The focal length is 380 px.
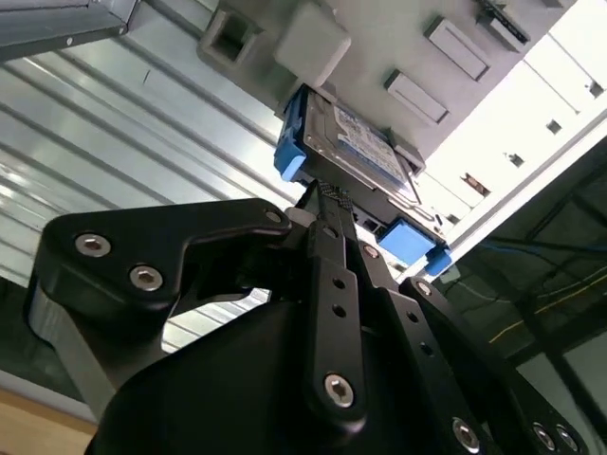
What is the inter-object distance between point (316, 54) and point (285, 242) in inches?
4.10

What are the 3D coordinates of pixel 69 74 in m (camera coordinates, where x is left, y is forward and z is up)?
(0.202, 0.324, 0.132)

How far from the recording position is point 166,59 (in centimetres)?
31.4

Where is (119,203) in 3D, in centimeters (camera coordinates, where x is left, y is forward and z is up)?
(19.1, 39.3, 2.4)

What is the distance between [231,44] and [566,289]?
1608mm

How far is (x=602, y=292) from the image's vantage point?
1421 mm

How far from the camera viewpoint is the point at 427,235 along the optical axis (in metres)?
0.211

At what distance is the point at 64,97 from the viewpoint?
1.099 feet

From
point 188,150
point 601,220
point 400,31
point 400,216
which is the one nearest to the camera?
point 400,216

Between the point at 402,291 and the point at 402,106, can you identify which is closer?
the point at 402,291

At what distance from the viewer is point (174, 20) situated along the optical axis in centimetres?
29.8

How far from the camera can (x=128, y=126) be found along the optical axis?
0.348 metres

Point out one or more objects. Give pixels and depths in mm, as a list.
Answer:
- disk [365, 142]: 258 mm

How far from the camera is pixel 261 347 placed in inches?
2.93

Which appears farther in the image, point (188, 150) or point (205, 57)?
point (188, 150)

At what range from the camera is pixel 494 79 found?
11.95 inches

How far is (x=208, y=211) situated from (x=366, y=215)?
0.125 m

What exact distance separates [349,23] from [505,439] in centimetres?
28.9
